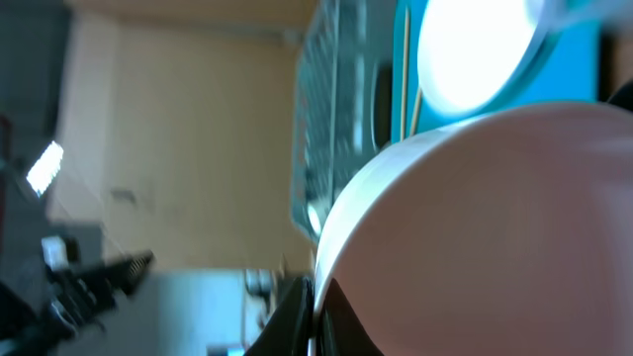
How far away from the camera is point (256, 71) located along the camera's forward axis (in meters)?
1.024

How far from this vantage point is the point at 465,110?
13.33 inches

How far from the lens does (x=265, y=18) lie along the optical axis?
931 mm

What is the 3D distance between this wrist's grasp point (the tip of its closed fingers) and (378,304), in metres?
0.034

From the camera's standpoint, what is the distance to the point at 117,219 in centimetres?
102.1

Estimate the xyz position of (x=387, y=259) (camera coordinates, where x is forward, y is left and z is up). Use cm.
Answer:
(11.4, -2.6, -2.9)

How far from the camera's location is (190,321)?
9.942 feet

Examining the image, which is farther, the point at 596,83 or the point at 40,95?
the point at 40,95

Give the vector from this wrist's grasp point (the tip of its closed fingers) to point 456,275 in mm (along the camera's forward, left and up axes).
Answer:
(29, -56, -3)

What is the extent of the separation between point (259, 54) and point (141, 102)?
399 millimetres

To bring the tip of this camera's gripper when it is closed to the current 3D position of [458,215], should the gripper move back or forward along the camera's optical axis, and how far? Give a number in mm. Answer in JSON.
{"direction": "forward", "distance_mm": 21}

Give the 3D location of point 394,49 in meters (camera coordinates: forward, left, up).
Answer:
(0.518, -0.130, 0.205)

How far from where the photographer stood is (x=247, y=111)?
40.55 inches

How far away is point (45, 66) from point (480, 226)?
10.410ft

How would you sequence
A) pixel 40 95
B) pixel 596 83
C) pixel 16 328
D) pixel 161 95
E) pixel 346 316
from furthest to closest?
pixel 40 95 > pixel 161 95 > pixel 16 328 > pixel 596 83 > pixel 346 316

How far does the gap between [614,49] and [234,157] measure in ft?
3.093

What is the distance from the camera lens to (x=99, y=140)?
1.001 m

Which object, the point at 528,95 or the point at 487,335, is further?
the point at 528,95

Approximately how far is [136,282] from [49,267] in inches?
4.77

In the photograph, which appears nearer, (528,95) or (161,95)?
(528,95)

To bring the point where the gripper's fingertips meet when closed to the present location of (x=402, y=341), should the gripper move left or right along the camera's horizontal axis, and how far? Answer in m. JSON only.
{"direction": "right", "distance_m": 0.034}

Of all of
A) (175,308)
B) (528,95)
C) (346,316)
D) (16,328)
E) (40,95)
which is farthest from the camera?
(175,308)

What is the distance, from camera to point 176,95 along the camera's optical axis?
101.0 centimetres

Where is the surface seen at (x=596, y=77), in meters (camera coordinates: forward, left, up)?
(0.222, -0.198, 0.069)

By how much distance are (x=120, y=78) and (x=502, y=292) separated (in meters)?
1.156

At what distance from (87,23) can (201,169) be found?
560mm

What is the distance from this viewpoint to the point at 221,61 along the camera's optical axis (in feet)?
3.328
